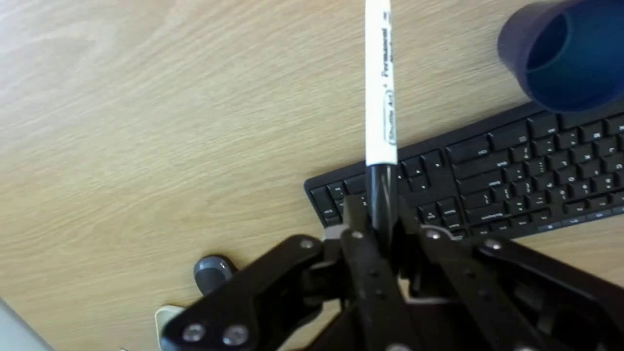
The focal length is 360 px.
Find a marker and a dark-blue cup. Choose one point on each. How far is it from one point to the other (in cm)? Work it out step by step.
Marker: at (378, 29), depth: about 14.6 cm
Dark-blue cup: at (562, 35), depth: about 29.2 cm
Offset in the image plane: about 18.6 cm
Depth offset = 29.2 - 14.6 = 14.6 cm
Distance = sqrt(offset in the image plane^2 + depth offset^2) = sqrt(18.6^2 + 14.6^2) = 23.6 cm
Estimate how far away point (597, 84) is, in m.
0.268
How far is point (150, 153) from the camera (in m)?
0.425
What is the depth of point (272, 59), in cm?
35.2
